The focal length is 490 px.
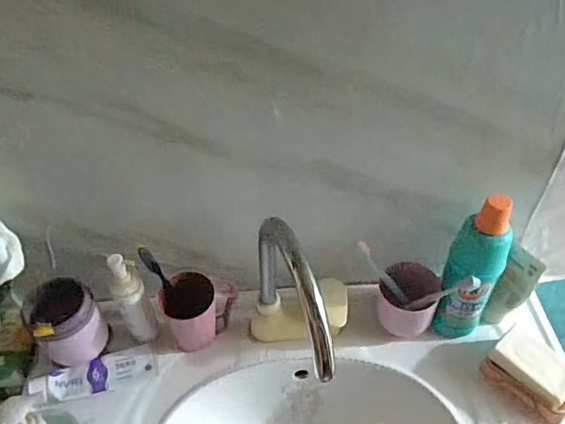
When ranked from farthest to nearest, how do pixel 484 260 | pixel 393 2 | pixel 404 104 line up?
pixel 484 260, pixel 404 104, pixel 393 2

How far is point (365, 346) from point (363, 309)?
0.182 ft

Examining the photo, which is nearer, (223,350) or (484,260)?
(484,260)

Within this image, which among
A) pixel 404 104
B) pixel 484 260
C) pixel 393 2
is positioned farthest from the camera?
pixel 484 260

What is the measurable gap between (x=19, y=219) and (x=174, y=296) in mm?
217

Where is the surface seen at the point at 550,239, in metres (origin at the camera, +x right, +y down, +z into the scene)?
(0.405, 0.042, 0.725)

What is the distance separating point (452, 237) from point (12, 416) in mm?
564

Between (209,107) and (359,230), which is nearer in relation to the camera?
(209,107)

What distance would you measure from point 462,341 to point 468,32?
0.443m

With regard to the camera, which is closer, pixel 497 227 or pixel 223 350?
pixel 497 227

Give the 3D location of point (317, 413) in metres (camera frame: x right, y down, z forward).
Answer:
(0.056, 0.318, 0.768)

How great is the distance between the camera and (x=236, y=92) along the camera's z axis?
543 millimetres

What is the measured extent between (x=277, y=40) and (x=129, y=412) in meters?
0.519

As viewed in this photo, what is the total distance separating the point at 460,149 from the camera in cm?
59.2

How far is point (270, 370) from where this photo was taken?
2.382 ft

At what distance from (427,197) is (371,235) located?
91mm

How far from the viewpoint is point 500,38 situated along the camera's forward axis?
501mm

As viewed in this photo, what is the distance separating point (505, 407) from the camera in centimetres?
65.0

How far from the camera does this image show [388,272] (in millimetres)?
695

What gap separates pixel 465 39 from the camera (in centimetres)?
51.0

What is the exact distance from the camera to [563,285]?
2.676ft

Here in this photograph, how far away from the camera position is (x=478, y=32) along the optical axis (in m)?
0.503

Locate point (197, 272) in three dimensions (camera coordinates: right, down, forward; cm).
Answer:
(-11.6, 8.3, 67.3)
